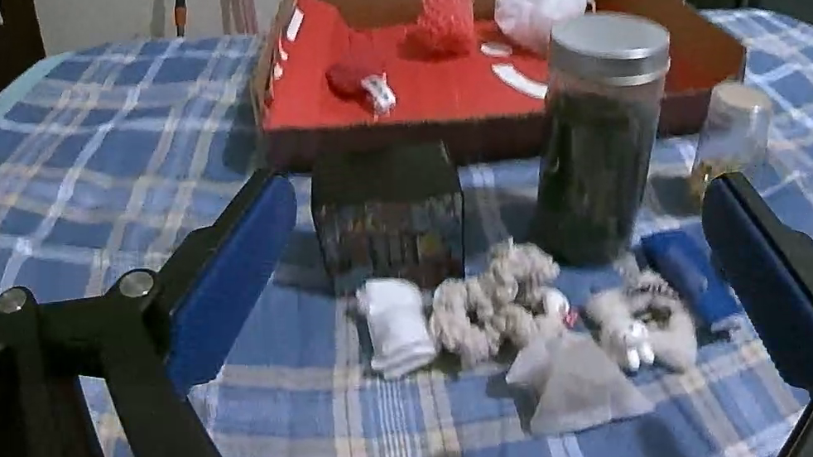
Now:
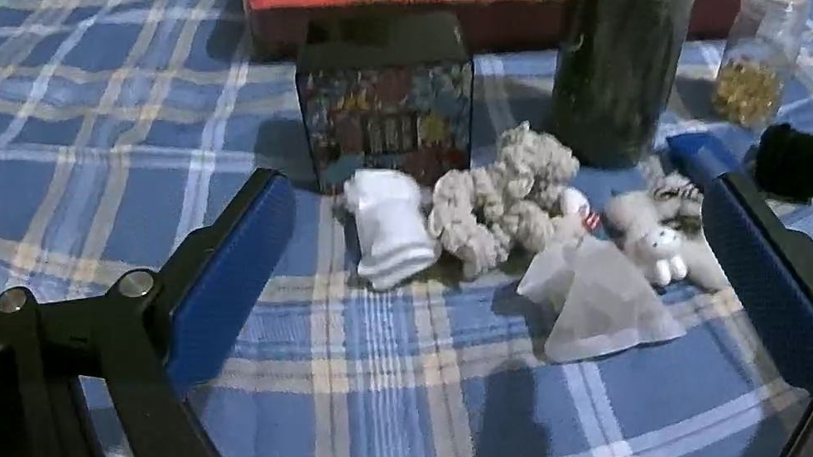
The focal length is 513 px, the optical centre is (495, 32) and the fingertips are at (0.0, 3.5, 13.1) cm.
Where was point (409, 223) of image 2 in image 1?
[413, 325]
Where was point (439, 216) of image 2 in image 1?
[438, 320]
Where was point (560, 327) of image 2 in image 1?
[543, 407]
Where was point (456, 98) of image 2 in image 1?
[450, 220]
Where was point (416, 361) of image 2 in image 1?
[422, 438]
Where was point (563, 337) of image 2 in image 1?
[546, 415]
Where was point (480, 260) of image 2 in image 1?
[474, 354]
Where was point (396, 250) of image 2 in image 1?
[402, 348]
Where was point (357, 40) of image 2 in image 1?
[362, 172]
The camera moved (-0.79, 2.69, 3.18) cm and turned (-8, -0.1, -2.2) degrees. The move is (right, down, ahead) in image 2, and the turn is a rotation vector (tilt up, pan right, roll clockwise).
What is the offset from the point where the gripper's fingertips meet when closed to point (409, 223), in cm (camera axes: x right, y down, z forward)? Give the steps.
Same point in image 1: (413, 325)
Lens distortion: too large to triangulate
Estimated depth ≈ 17.5 cm
Right of the camera ≈ -3.1 cm
Down from the camera ≈ 6.9 cm
Offset = (right, down, depth) − fingertips = (-3.1, 6.9, 17.5) − (0.0, 3.5, 13.1) = (-3.1, 3.4, 4.4) cm
If I closed now, would that point be between the fingertips? no
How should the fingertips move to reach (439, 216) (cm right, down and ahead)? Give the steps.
Same point in image 1: (438, 320)
Lens distortion: too large to triangulate
Estimated depth ≈ 17.6 cm
Right of the camera ≈ -2.0 cm
Down from the camera ≈ 6.7 cm
Offset = (right, down, depth) − fingertips = (-2.0, 6.7, 17.6) − (0.0, 3.5, 13.1) = (-2.0, 3.2, 4.5) cm
If I closed now, would that point be between the fingertips? no
